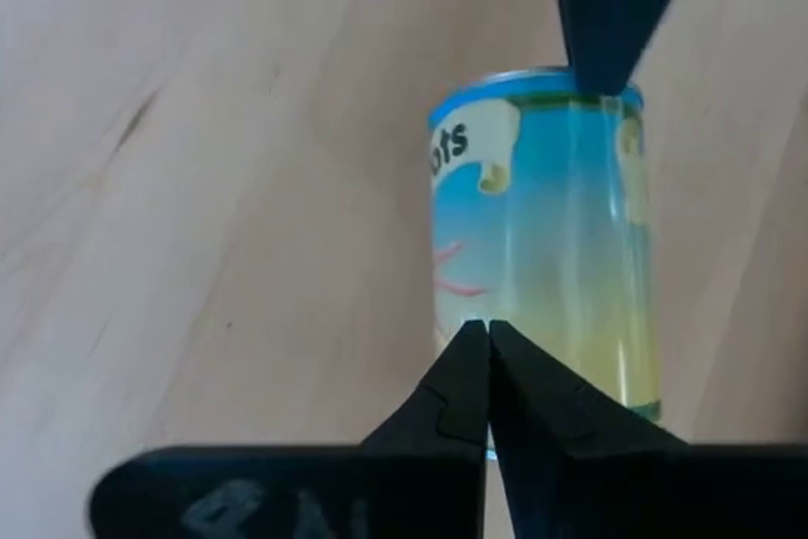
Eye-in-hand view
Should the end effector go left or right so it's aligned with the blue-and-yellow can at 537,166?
Should be right.
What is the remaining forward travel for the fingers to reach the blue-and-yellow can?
Looks like 2.4 centimetres.
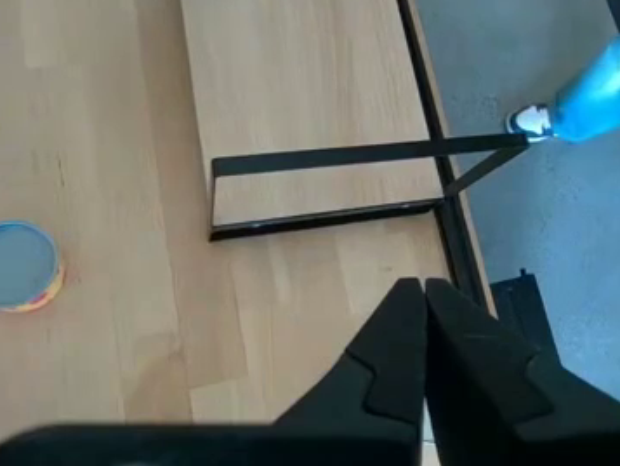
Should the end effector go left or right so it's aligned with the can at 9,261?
Should be left.
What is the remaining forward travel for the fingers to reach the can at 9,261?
Looks like 26.5 centimetres.
